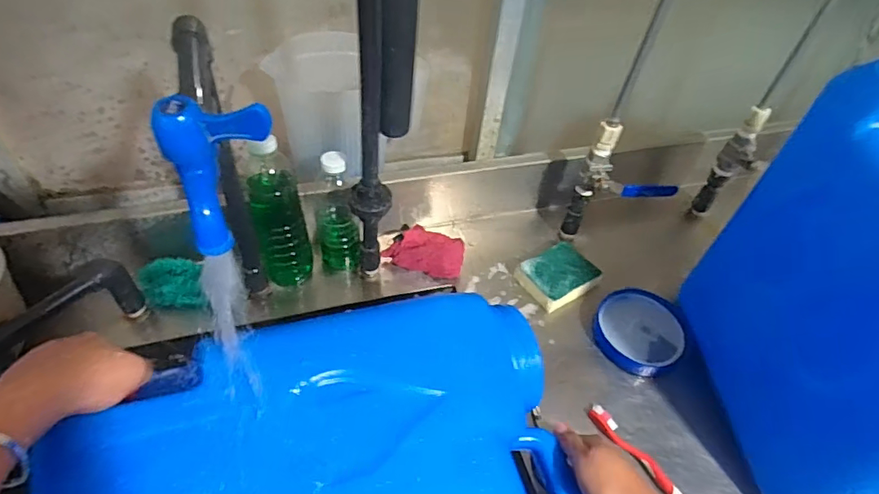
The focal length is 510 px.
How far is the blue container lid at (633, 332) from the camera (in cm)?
67.8
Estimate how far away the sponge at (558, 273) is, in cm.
72.5
